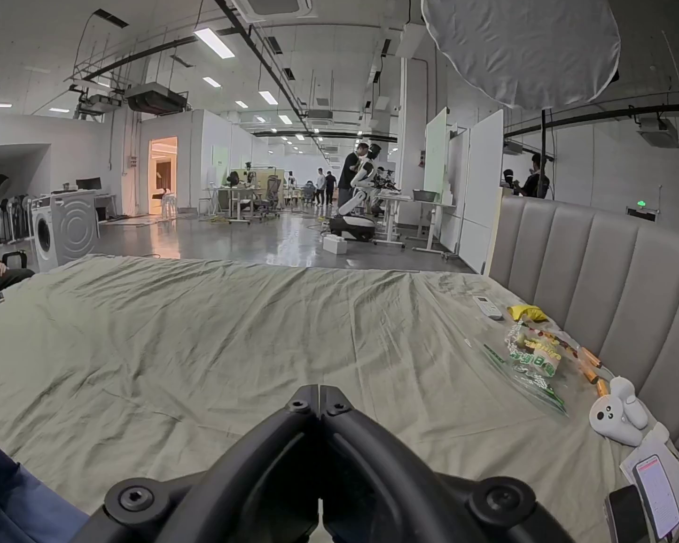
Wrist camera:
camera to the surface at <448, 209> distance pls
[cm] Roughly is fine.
384 cm

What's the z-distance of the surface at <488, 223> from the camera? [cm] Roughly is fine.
246 cm

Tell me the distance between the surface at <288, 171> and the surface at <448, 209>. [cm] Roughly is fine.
463 cm

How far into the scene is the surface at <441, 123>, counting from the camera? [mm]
3461 mm

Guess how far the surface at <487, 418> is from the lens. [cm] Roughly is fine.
33 cm

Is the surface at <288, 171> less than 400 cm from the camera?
No

